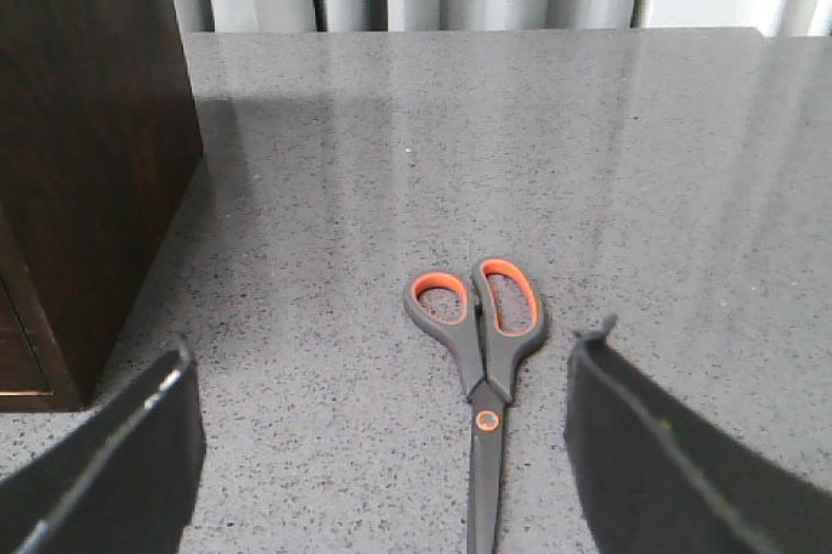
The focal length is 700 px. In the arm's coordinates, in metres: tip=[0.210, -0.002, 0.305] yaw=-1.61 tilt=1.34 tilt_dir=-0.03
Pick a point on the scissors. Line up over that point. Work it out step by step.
Scissors: at (487, 351)
Spot straight below the gripper: below the picture
Offset right in the picture: about 0.044 m
Offset up in the picture: about 0.177 m
Picture right, in the arm's axes = (cos(yaw), sin(yaw)) = (cos(-1.61), sin(-1.61)) = (-0.039, -0.999)
Picture up, in the arm's axes = (-sin(yaw), cos(yaw)) = (0.999, -0.039)
Move = offset right * picture right + offset up * picture up = 0.044 * (-0.039, -0.999) + 0.177 * (0.999, -0.039) = (0.175, -0.051) m
Goal = tip + move = (0.210, -0.002) + (0.175, -0.051) = (0.385, -0.053) m
Distance to move = sqrt(0.175^2 + (-0.051)^2) = 0.182 m
Already lined up (within 0.02 m)? 0.182 >= 0.02, so no
